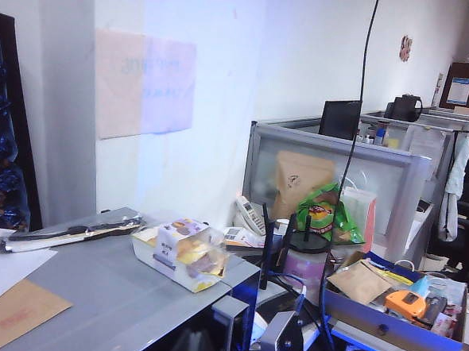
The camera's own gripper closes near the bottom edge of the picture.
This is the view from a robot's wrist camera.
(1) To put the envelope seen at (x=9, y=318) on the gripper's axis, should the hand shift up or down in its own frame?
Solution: down
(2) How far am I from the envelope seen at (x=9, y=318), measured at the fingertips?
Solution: 376 mm
